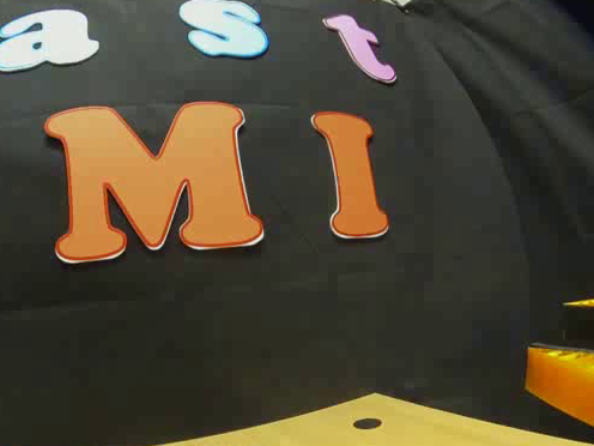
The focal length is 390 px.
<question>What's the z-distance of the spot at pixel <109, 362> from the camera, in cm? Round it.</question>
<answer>Looks like 58 cm.</answer>
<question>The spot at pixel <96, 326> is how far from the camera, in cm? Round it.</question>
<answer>I'd estimate 58 cm.</answer>
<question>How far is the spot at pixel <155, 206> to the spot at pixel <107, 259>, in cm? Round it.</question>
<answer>That's roughly 14 cm.</answer>
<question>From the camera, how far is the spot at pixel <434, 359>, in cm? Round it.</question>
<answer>I'd say 93 cm.</answer>
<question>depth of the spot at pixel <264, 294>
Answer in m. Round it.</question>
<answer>Close to 0.74 m.</answer>
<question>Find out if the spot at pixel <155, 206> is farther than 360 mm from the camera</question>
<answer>Yes</answer>
